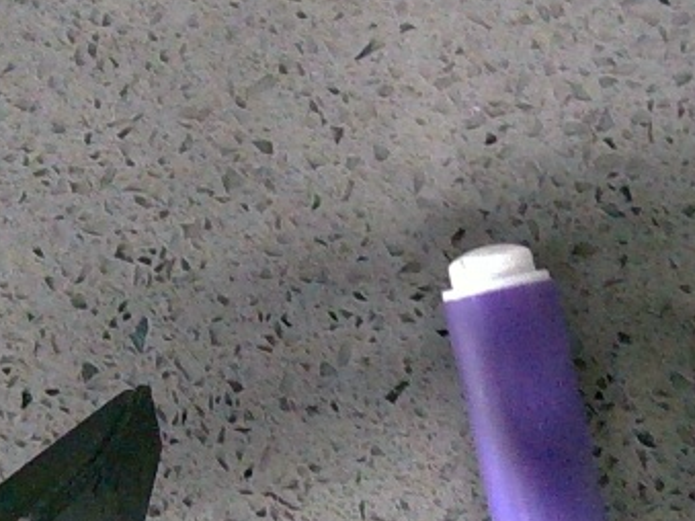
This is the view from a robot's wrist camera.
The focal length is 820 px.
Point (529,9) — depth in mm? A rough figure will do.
124

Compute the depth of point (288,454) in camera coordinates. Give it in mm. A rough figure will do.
124

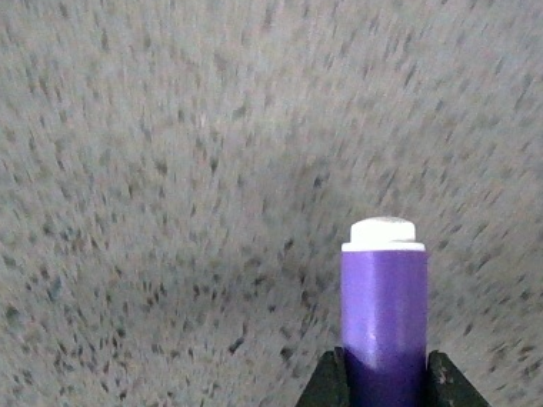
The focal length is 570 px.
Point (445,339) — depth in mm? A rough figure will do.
122

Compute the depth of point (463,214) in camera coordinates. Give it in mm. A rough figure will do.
127

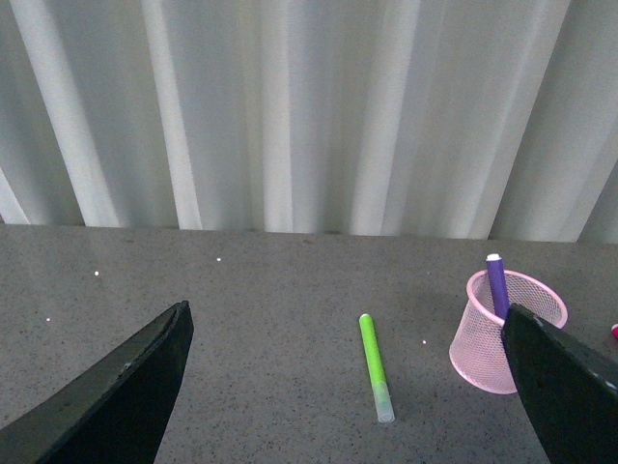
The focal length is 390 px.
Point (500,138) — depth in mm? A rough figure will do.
558

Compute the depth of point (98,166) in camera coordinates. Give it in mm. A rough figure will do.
574

